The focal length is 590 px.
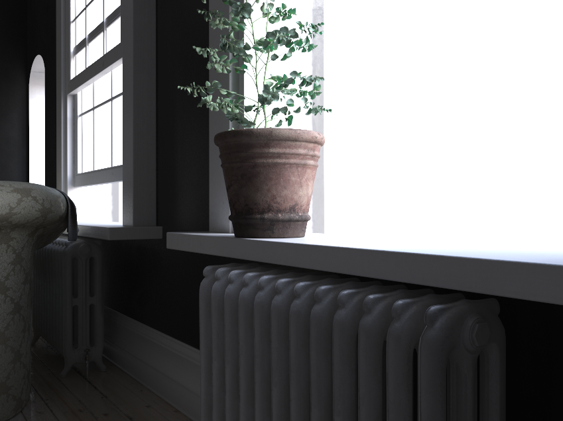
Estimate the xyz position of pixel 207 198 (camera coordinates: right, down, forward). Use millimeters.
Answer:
(-344, -57, 2744)

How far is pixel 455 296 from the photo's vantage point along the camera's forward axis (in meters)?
1.28

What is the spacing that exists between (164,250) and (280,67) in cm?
127

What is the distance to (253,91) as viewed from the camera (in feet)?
7.42

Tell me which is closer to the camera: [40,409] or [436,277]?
[436,277]

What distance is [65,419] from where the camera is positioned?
280 cm

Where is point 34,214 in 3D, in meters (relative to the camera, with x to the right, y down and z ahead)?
(-1.12, 0.02, 2.65)

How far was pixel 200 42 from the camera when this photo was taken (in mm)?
2805

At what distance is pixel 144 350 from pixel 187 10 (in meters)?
1.89

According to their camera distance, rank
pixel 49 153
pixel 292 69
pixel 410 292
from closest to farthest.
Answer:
1. pixel 410 292
2. pixel 292 69
3. pixel 49 153

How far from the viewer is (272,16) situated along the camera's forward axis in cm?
205

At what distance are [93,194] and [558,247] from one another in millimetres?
4047

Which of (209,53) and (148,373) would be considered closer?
(209,53)

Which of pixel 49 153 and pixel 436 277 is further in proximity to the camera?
pixel 49 153

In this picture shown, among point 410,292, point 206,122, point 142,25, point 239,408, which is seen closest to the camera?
point 410,292

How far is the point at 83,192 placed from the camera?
4.75 metres

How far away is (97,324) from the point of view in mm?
3589

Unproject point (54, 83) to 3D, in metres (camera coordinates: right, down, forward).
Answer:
(-2.09, -1.17, 5.40)

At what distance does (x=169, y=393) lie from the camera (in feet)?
9.92

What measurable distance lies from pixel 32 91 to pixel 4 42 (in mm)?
595

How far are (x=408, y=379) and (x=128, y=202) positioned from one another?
2390 mm

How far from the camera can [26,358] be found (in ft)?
9.69

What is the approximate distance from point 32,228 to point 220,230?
43.9 inches
